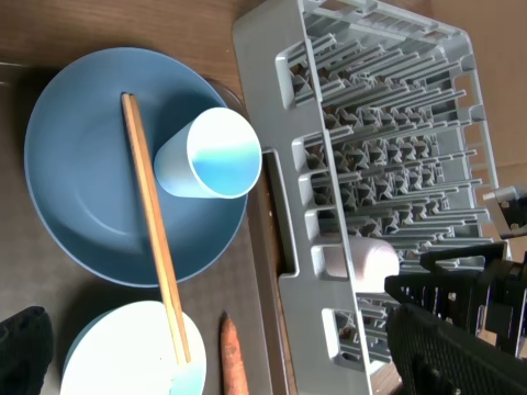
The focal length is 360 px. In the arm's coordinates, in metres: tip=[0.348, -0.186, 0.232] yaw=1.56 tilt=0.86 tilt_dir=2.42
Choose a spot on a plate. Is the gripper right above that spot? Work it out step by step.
Plate: pixel (121, 360)
Where the gripper would land: (37, 276)
Error right in the image ≈ 0.069 m
Error up in the image ≈ -0.071 m
Image right, in the arm's axes = (cos(yaw), sin(yaw)) = (cos(1.56), sin(1.56)) = (0.011, 1.000)
Image up, in the arm's axes = (-sin(yaw), cos(yaw)) = (-1.000, 0.011)
Move = error right × image right + error up × image up = 0.069 × (0.011, 1.000) + (-0.071) × (-1.000, 0.011) = (0.072, 0.068) m
Target = tip + move = (0.348, -0.186) + (0.072, 0.068) = (0.420, -0.118) m
Length of the move = √(0.072² + 0.068²) = 0.099 m
Lined up (within 0.02 m)? 0.099 ≥ 0.02, so no
